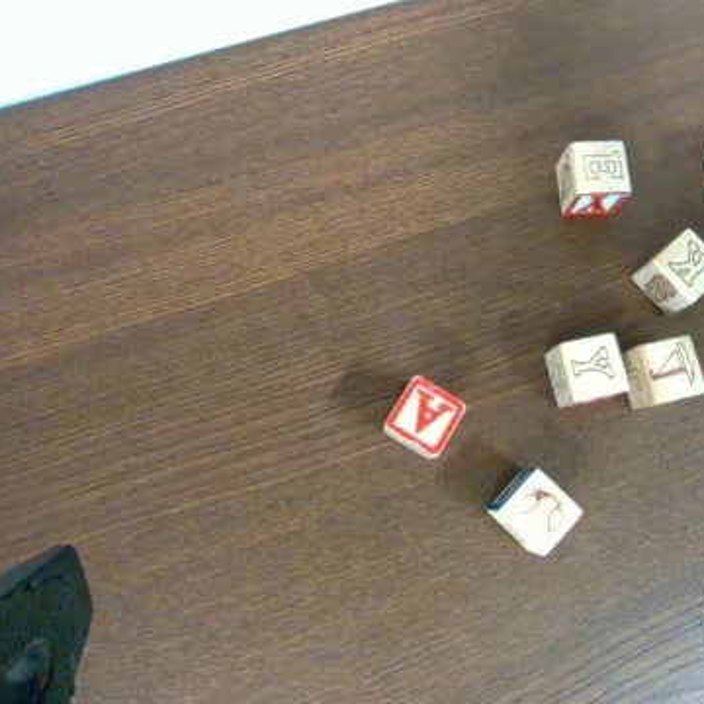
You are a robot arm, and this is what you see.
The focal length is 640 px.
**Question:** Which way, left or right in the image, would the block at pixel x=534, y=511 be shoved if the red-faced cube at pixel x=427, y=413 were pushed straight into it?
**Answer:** right

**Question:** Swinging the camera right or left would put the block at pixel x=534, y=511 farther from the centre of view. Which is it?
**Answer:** left

